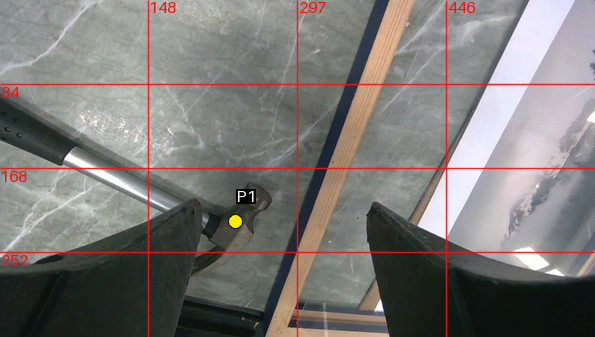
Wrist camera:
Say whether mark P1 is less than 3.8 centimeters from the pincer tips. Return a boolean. false
